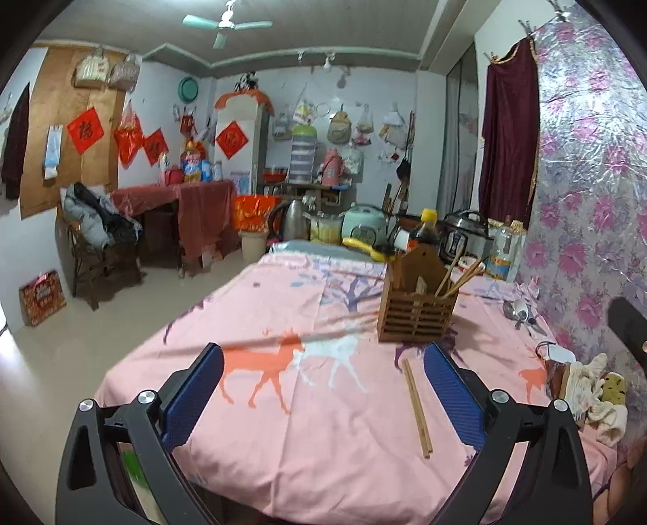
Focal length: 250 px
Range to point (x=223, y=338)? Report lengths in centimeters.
44.4 centimeters.
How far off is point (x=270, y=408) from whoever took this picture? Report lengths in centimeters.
I'd estimate 31.5 centimeters.
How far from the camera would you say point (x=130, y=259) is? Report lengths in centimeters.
178.5 centimeters, roughly.
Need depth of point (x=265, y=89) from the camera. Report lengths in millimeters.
Approximately 2286 millimeters.
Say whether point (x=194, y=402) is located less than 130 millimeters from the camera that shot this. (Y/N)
Y
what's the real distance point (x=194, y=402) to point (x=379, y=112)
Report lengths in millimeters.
Just about 2855 millimeters.
